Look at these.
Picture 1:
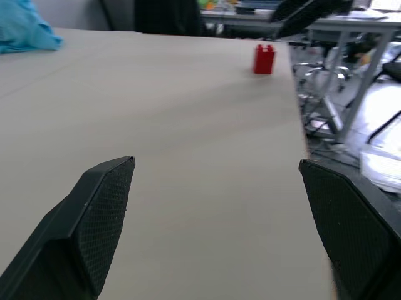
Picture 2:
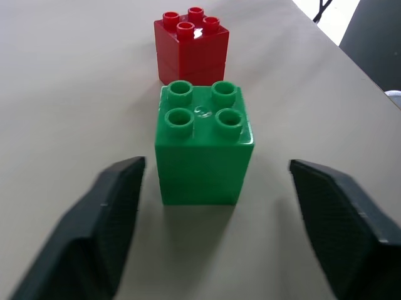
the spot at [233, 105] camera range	9.5 centimetres
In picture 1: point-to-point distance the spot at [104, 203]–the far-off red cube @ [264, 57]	42.7 centimetres
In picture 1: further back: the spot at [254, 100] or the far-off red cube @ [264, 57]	The far-off red cube @ [264, 57]
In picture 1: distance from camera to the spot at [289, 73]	44.5 centimetres
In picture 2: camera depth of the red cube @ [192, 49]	13.7 centimetres
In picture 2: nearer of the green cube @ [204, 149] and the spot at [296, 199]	The green cube @ [204, 149]
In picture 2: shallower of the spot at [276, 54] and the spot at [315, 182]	The spot at [315, 182]
